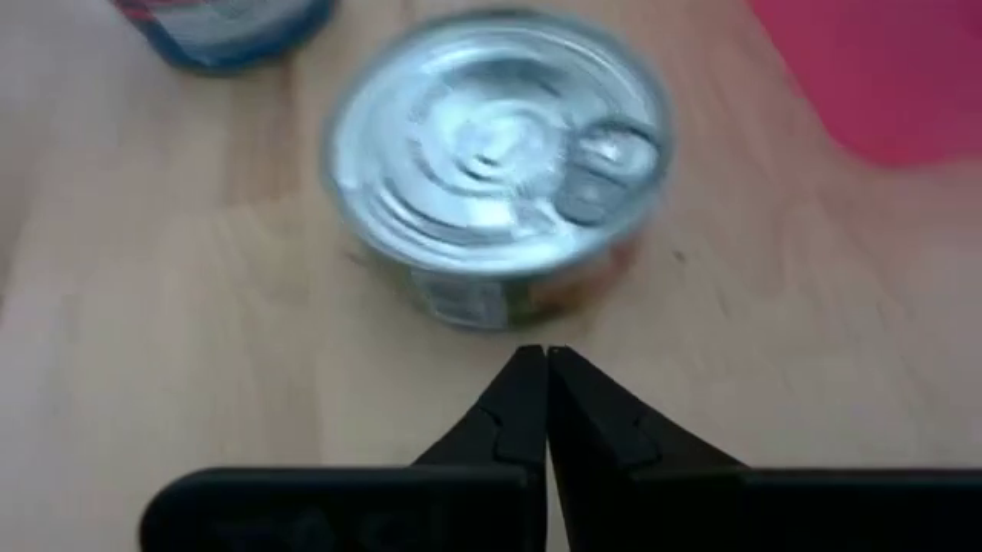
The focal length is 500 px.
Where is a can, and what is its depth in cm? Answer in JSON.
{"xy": [499, 143], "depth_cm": 11.8}
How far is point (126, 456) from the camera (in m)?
0.13
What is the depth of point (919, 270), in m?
0.13
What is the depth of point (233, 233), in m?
0.16
